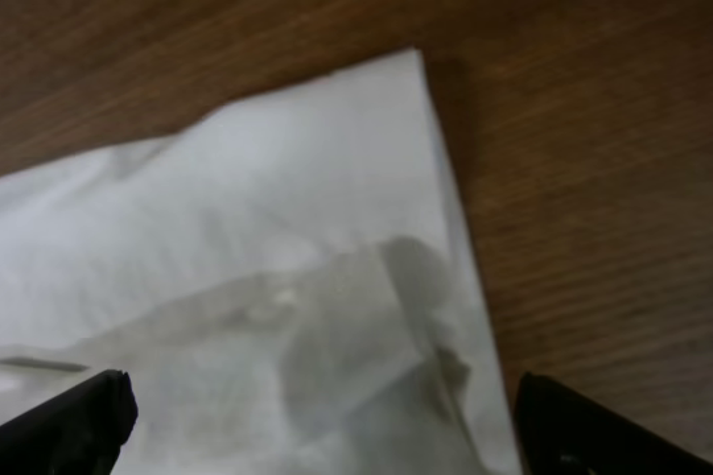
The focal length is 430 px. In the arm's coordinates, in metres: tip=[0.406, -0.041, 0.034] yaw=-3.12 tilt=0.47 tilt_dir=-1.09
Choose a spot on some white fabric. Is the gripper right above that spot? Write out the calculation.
White fabric: pixel (230, 257)
Going straight down, the gripper lands at: (355, 343)
Gap right in the picture ≈ -0.045 m
Gap up in the picture ≈ 0.026 m
Picture right, in the arm's axes = (cos(yaw), sin(yaw)) = (cos(-3.12), sin(-3.12)) = (-1.000, -0.022)
Picture up, in the arm's axes = (-sin(yaw), cos(yaw)) = (0.022, -1.000)
Move = gap right · picture right + gap up · picture up = -0.045 · (-1.000, -0.022) + 0.026 · (0.022, -1.000) = (0.046, -0.025) m
New position = tip + move = (0.406, -0.041) + (0.046, -0.025) = (0.452, -0.066) m
Length of the move = √(0.046² + (-0.025)²) = 0.052 m
Lined up (within 0.02 m)? 0.052 ≥ 0.02, so no
